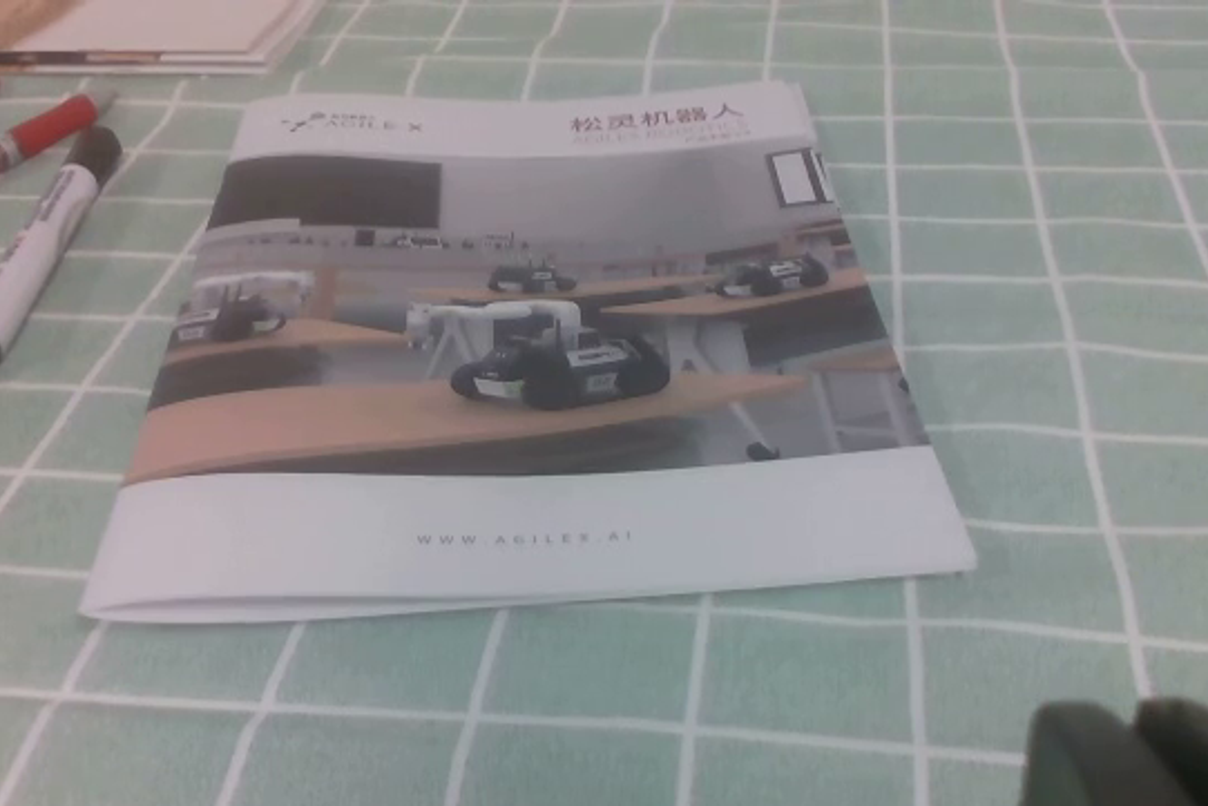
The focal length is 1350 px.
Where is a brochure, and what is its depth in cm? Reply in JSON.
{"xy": [554, 351], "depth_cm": 39.4}
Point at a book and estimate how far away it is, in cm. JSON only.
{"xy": [30, 34], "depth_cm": 61.0}
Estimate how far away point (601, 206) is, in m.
0.461
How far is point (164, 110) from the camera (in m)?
0.552
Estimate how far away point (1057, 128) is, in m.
0.495
